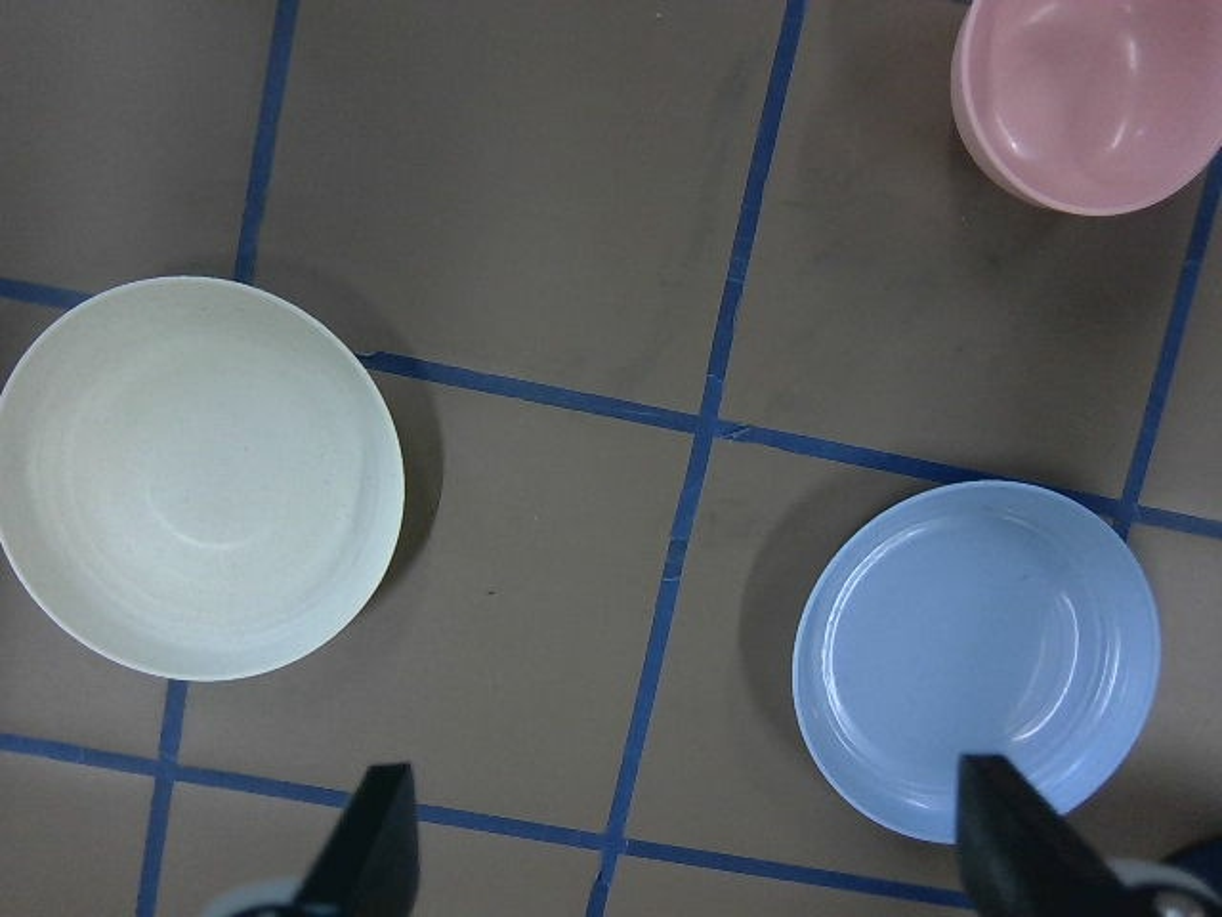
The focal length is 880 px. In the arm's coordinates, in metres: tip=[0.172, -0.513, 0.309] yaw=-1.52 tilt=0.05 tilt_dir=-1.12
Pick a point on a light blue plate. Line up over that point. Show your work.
Light blue plate: at (974, 658)
Spot straight below the gripper: (613, 524)
Error right in the image ≈ 0.199 m
Error up in the image ≈ -0.080 m
Image right, in the arm's axes = (cos(yaw), sin(yaw)) = (cos(-1.52), sin(-1.52)) = (0.051, -0.999)
Image up, in the arm's axes = (-sin(yaw), cos(yaw)) = (0.999, 0.051)
Move = error right × image right + error up × image up = 0.199 × (0.051, -0.999) + (-0.080) × (0.999, 0.051) = (-0.070, -0.203) m
Target = tip + move = (0.172, -0.513) + (-0.070, -0.203) = (0.102, -0.716) m
Length of the move = √((-0.070)² + (-0.203)²) = 0.215 m
Lined up to begin with (within 0.02 m)? 0.215 ≥ 0.02, so no
